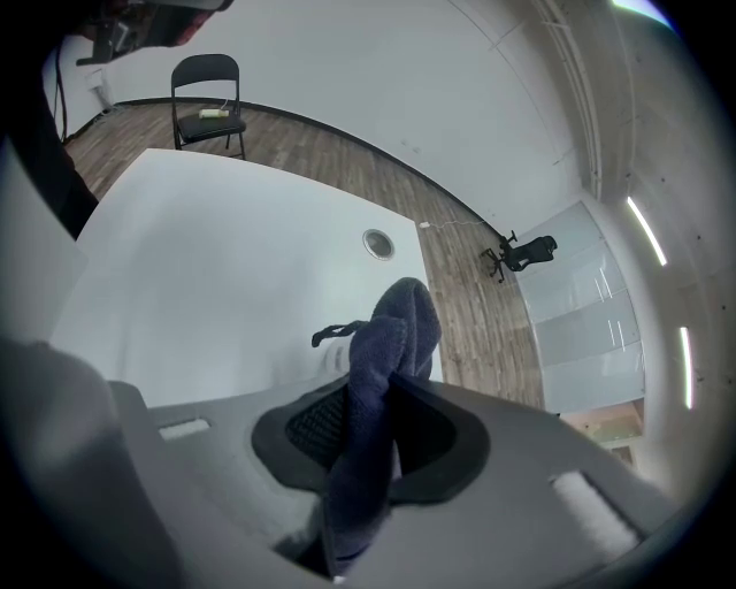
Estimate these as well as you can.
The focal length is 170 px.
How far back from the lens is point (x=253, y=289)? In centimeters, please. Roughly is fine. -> Roughly 17 centimeters.
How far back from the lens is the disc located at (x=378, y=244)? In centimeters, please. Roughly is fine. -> Roughly 30 centimeters.
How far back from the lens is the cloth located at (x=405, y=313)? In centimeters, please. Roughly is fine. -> Roughly 11 centimeters.
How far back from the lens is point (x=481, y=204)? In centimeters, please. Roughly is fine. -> Roughly 279 centimeters.
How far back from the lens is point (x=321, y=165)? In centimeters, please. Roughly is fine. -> Roughly 142 centimeters.
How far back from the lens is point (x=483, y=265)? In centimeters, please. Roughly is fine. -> Roughly 239 centimeters.
